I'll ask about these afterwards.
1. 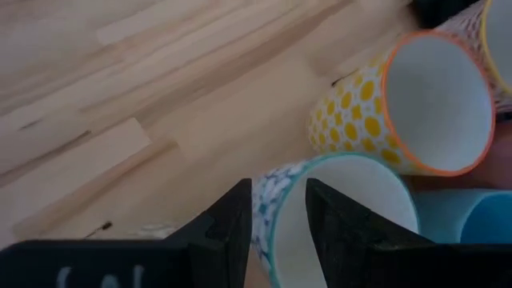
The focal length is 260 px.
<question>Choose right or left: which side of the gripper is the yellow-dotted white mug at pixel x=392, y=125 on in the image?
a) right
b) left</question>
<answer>a</answer>
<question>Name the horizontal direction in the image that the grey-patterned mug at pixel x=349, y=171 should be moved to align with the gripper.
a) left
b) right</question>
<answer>a</answer>
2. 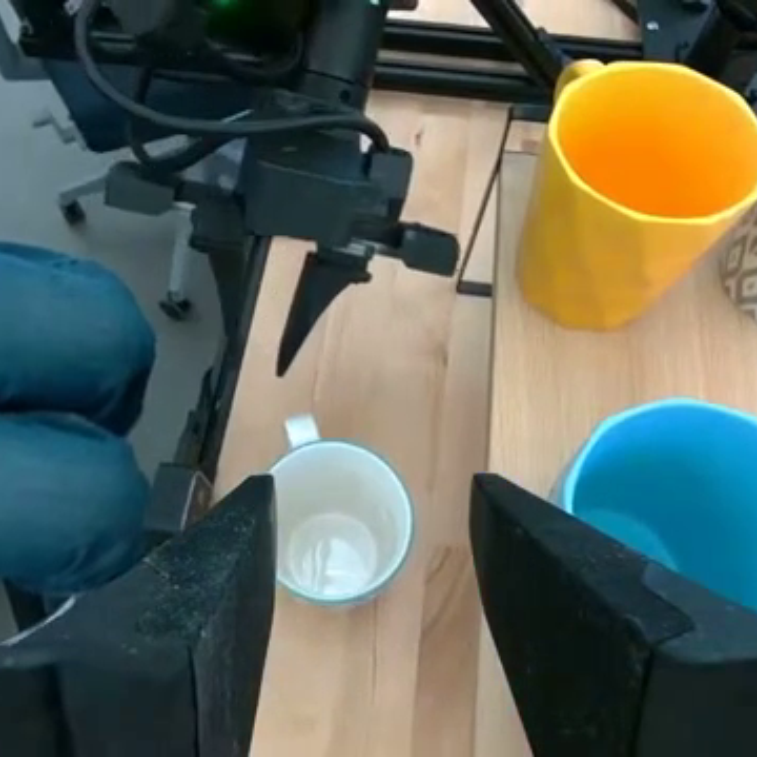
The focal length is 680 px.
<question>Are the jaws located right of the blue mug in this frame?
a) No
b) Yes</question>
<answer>a</answer>
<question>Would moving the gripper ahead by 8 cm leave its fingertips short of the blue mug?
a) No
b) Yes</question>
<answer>b</answer>
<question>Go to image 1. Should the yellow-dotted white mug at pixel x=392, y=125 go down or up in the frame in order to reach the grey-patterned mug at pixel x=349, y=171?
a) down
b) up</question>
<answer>a</answer>
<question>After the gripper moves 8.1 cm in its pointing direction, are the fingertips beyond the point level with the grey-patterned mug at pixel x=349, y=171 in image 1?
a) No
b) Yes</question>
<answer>b</answer>
